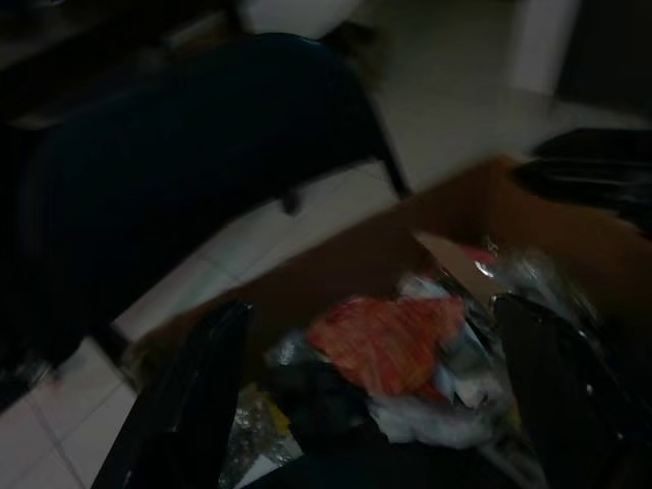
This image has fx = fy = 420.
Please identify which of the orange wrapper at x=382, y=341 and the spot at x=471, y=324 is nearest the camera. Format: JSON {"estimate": "orange wrapper at x=382, y=341"}
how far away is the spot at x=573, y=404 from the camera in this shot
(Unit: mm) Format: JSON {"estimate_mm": 76}
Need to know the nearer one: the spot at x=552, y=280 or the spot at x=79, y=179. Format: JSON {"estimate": "spot at x=79, y=179"}
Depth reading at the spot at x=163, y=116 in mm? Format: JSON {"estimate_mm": 429}
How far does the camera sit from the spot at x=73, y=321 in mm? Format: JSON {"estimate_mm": 433}
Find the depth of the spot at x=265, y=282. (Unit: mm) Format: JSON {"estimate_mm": 438}
